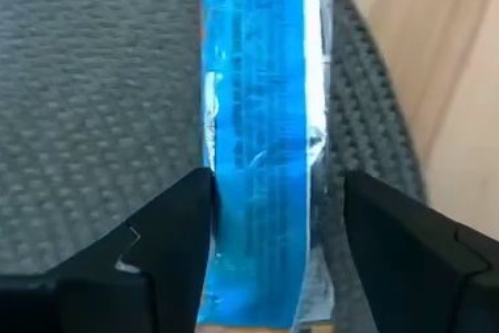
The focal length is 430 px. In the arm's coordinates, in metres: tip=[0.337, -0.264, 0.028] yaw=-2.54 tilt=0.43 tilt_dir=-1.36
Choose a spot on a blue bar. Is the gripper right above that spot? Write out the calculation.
Blue bar: pixel (259, 97)
Spot straight below the gripper: (278, 186)
Gap right in the picture ≈ -0.007 m
Gap up in the picture ≈ 0.022 m
Picture right, in the arm's axes = (cos(yaw), sin(yaw)) = (cos(-2.54), sin(-2.54)) = (-0.824, -0.566)
Picture up, in the arm's axes = (-sin(yaw), cos(yaw)) = (0.566, -0.824)
Move = gap right · picture right + gap up · picture up = -0.007 · (-0.824, -0.566) + 0.022 · (0.566, -0.824) = (0.018, -0.014) m
Target = tip + move = (0.337, -0.264) + (0.018, -0.014) = (0.355, -0.278) m
Distance to move = √(0.018² + (-0.014)²) = 0.023 m
Lined up (within 0.02 m)? 0.023 ≥ 0.02, so no
